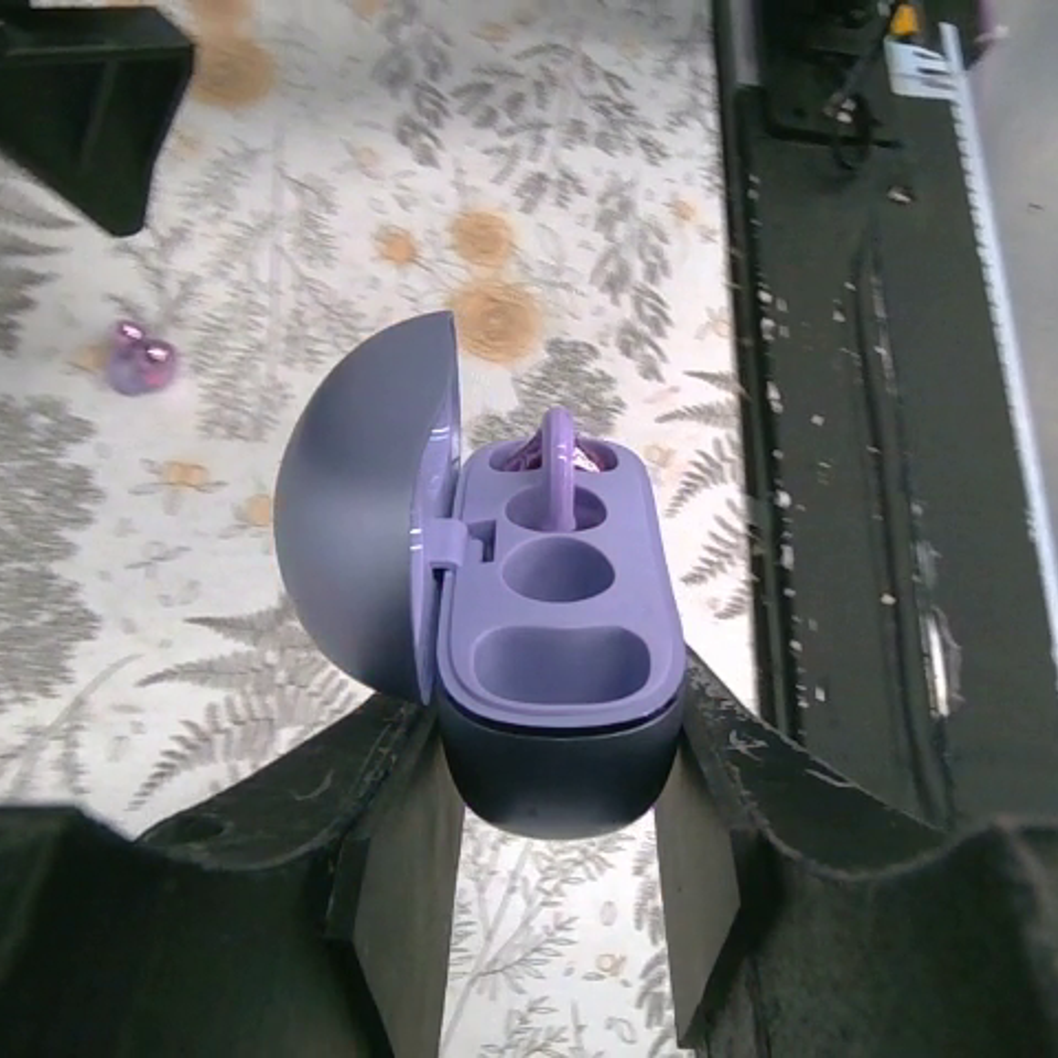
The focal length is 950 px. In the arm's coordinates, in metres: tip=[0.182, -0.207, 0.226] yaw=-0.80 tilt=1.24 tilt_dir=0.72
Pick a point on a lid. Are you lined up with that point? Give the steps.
Lid: at (371, 452)
Spot straight below the gripper: (559, 658)
Offset right in the image: about -0.028 m
Offset up in the image: about 0.010 m
Image right, in the arm's axes = (cos(yaw), sin(yaw)) = (cos(-0.80), sin(-0.80)) = (0.697, -0.717)
Image up, in the arm's axes = (-sin(yaw), cos(yaw)) = (0.717, 0.697)
Move = offset right * image right + offset up * image up = -0.028 * (0.697, -0.717) + 0.010 * (0.717, 0.697) = (-0.012, 0.027) m
Goal = tip + move = (0.182, -0.207) + (-0.012, 0.027) = (0.170, -0.180) m
Distance to move = sqrt((-0.012)^2 + 0.027^2) = 0.030 m
Lined up (within 0.02 m)? 0.030 >= 0.02, so no
